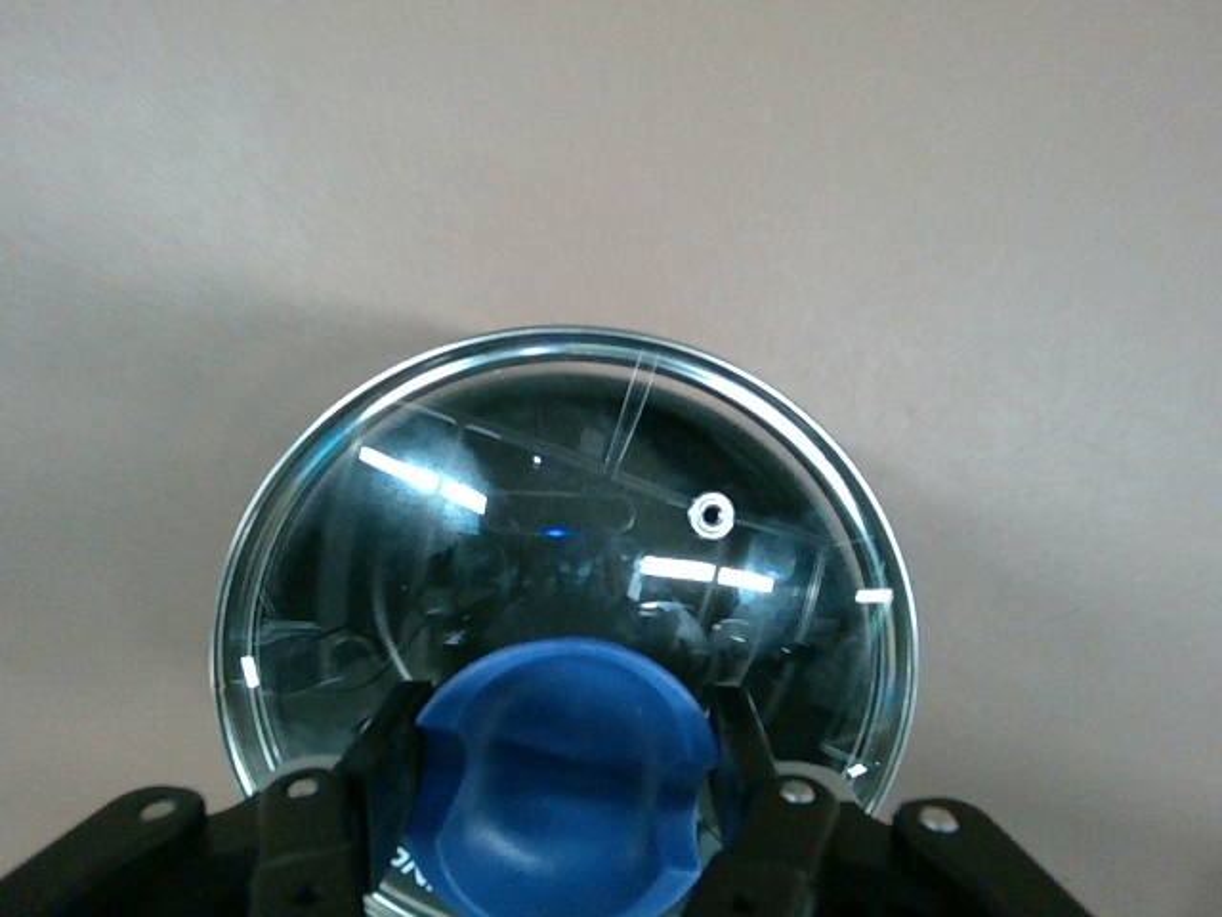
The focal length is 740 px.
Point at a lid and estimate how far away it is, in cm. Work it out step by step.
Position in the image: (541, 482)
Endpoints: (230, 555), (906, 574)
Size in pixels = sqrt((906 - 230)^2 + (574 - 555)^2) = 676 px
True size ≈ 16.4 cm
Distance = focal length * true size / size in pixels = 740 * 16.4 / 676 = 18.0 cm
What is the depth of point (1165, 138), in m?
0.271
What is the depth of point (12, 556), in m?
0.278
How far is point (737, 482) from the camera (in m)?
0.185
